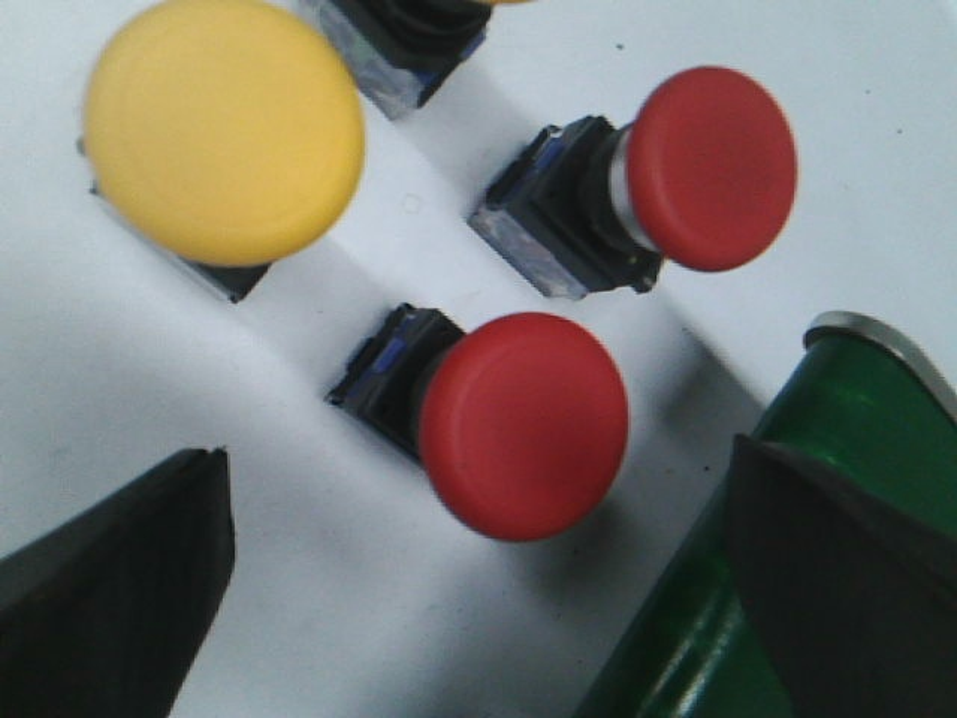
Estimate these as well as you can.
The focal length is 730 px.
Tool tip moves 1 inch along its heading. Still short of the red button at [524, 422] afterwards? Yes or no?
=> no
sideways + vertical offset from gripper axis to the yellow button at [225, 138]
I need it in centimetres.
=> left by 3.5 / up by 6.0
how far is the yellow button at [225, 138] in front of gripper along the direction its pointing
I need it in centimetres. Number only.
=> 1.0
